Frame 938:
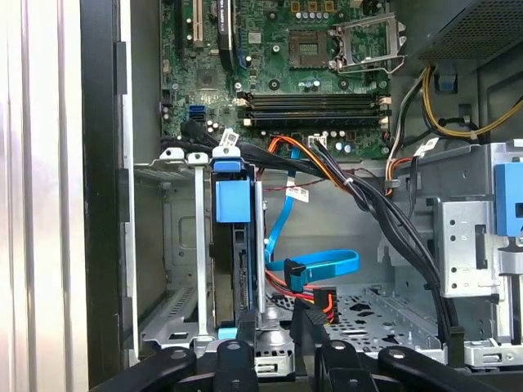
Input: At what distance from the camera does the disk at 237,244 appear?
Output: 20.8 centimetres
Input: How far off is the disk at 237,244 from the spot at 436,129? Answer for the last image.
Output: 24.1 centimetres
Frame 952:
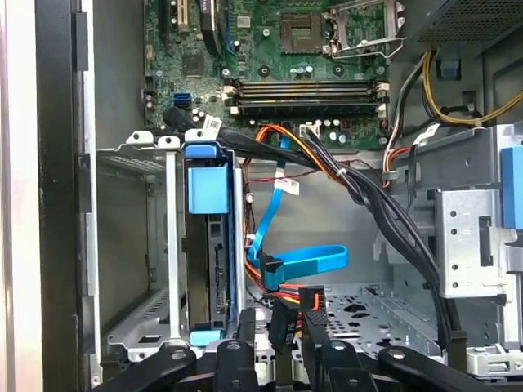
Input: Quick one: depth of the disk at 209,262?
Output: 18.9 centimetres
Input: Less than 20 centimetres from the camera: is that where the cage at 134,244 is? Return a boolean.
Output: false
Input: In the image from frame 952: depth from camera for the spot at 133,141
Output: 18.2 centimetres
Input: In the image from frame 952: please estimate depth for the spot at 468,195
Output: 18.1 centimetres
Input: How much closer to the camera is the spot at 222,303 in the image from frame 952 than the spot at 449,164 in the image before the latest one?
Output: 6.0 centimetres
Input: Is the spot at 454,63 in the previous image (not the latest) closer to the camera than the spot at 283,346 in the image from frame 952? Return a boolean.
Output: false
